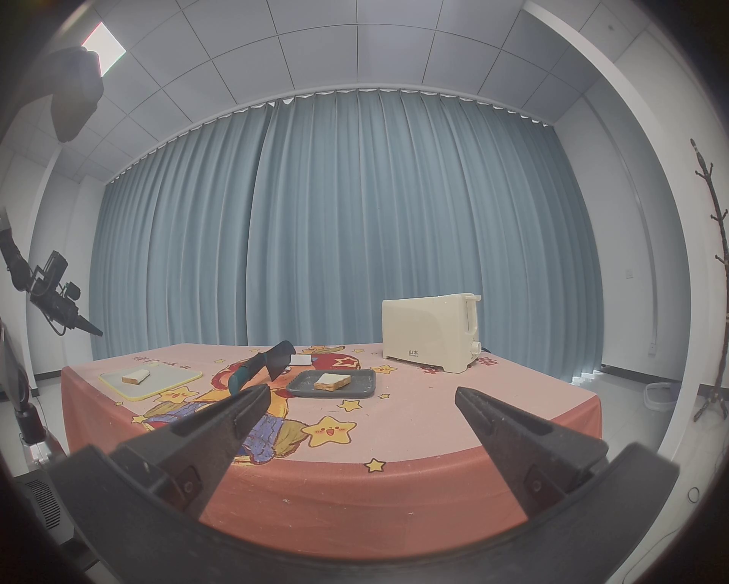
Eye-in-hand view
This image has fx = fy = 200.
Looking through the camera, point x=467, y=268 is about 1.26 metres away.
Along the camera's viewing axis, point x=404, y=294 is 1.23 metres out.
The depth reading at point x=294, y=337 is 1.26 metres.
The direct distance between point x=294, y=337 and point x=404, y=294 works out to 0.77 metres.
